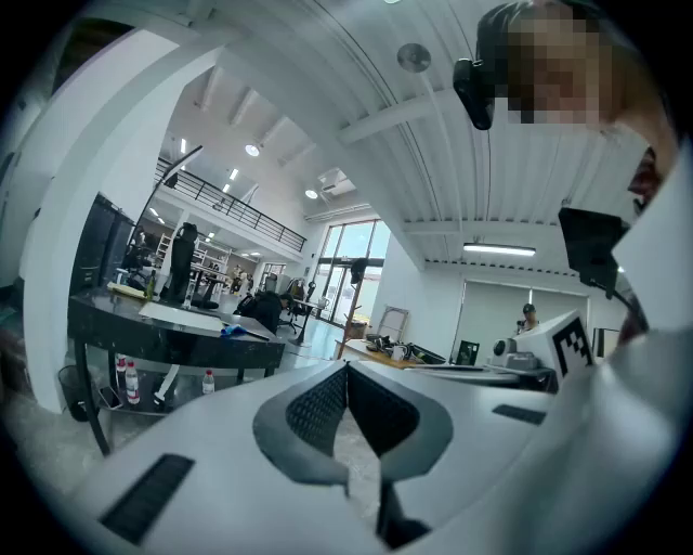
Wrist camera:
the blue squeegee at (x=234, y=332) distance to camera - 0.73 m
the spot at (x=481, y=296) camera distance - 3.37 m
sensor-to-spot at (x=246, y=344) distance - 0.69 m
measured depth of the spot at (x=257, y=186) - 6.08 m
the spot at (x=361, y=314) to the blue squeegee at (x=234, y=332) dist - 4.83 m
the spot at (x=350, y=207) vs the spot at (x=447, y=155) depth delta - 4.60 m
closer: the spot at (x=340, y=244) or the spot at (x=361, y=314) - the spot at (x=361, y=314)
